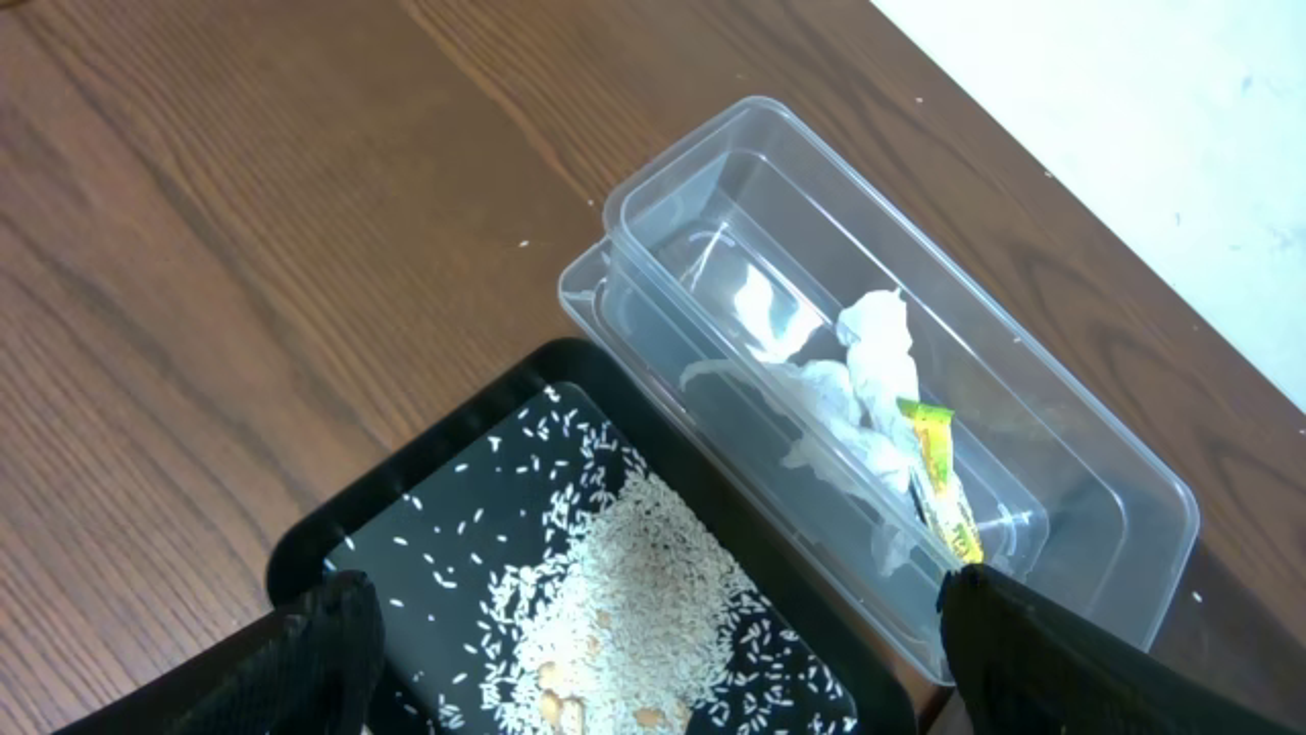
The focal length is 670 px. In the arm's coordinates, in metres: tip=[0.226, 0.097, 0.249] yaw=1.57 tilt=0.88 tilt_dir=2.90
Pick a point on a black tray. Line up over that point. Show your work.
Black tray: at (568, 360)
Spot straight below the gripper: (508, 629)
Error right in the picture ≈ 0.020 m
Error up in the picture ≈ 0.144 m
Picture right, in the arm's axes = (cos(yaw), sin(yaw)) = (cos(1.57), sin(1.57)) = (0.001, 1.000)
Picture up, in the arm's axes = (-sin(yaw), cos(yaw)) = (-1.000, 0.001)
Move = error right * picture right + error up * picture up = 0.020 * (0.001, 1.000) + 0.144 * (-1.000, 0.001) = (-0.144, 0.020) m
Target = tip + move = (0.226, 0.097) + (-0.144, 0.020) = (0.082, 0.117) m
Distance to move = sqrt((-0.144)^2 + 0.020^2) = 0.145 m
Lined up to begin with (within 0.02 m)? 0.145 >= 0.02, so no
